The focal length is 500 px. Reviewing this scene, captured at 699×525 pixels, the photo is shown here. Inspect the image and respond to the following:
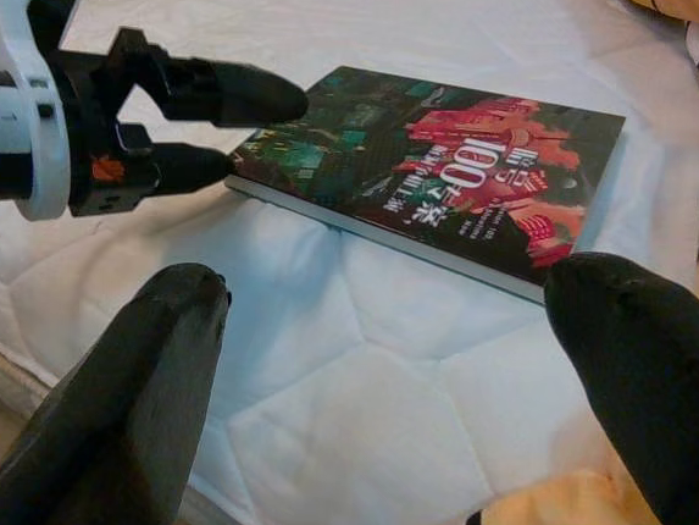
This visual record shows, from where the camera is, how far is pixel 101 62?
195 mm

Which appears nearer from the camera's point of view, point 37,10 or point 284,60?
point 37,10

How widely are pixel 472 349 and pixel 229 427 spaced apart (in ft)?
0.382

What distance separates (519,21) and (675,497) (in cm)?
42.4

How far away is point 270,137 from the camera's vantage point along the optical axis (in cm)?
31.2

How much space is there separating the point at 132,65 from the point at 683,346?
0.647ft

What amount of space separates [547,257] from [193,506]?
199mm

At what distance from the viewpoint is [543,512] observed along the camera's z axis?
0.162 meters

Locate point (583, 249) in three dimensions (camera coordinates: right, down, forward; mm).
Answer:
(110, -6, 231)

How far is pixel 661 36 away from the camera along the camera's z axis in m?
0.362

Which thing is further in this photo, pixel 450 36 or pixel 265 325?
pixel 450 36

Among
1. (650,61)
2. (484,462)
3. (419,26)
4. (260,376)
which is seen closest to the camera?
(484,462)

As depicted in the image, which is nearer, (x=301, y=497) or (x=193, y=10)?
(x=301, y=497)

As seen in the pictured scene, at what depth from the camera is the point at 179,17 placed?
517 millimetres

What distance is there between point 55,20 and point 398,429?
0.218 metres

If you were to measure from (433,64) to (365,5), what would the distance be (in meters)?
0.151

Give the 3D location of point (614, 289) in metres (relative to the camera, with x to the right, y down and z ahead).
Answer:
(0.042, 0.004, 0.079)

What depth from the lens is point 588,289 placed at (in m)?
0.085

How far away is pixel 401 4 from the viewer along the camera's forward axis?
466 mm

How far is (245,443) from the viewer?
226mm

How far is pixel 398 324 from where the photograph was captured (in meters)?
0.227

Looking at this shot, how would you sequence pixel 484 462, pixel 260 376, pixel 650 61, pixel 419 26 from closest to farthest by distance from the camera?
pixel 484 462 < pixel 260 376 < pixel 650 61 < pixel 419 26

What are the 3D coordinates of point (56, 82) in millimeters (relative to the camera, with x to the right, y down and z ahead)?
(-109, -67, 182)
